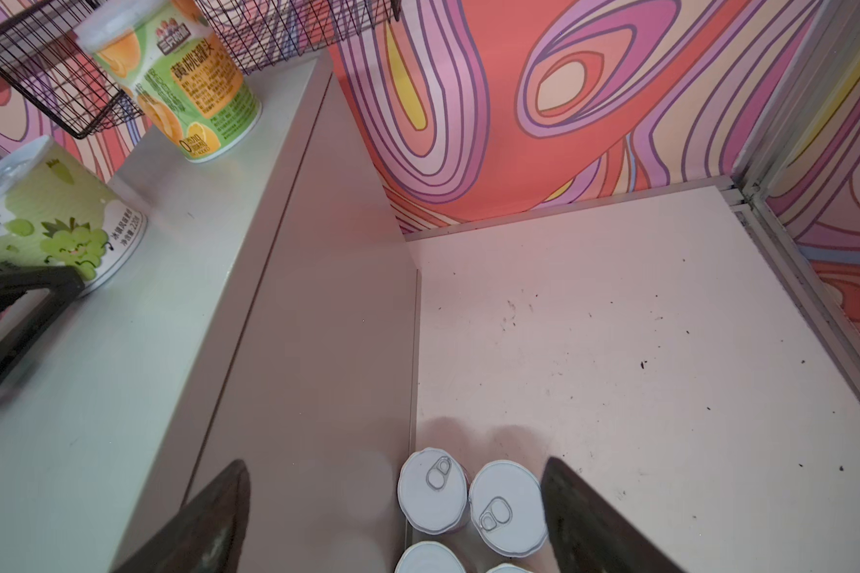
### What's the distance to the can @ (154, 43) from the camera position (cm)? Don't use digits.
Twenty centimetres

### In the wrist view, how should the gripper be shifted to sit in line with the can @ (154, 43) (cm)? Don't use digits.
Fourteen centimetres left, twelve centimetres up

